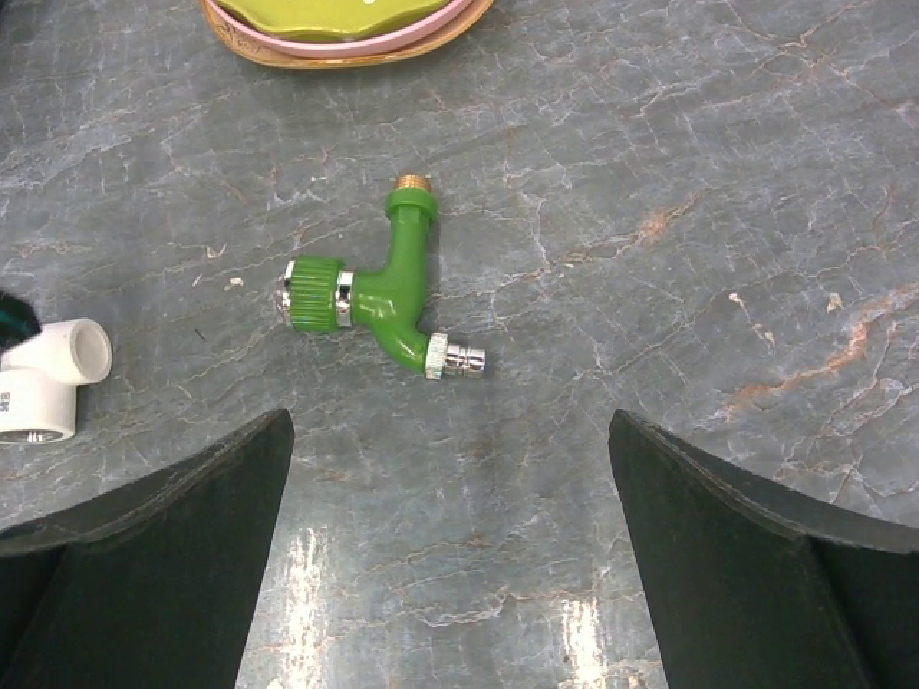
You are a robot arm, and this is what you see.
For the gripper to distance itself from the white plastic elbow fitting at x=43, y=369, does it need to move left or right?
right
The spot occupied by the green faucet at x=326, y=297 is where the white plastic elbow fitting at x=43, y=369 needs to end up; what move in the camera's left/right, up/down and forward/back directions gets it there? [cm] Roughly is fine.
14 right, then 3 up, then 0 back
